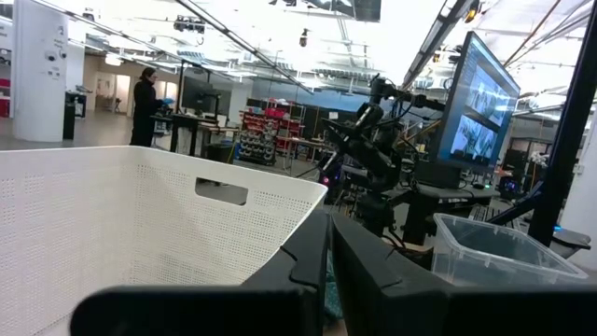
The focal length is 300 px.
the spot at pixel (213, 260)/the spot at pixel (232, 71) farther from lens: spot at pixel (232, 71)
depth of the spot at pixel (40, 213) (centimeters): 30.8
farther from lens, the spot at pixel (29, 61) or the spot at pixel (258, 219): spot at pixel (29, 61)
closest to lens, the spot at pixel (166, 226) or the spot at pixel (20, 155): spot at pixel (20, 155)
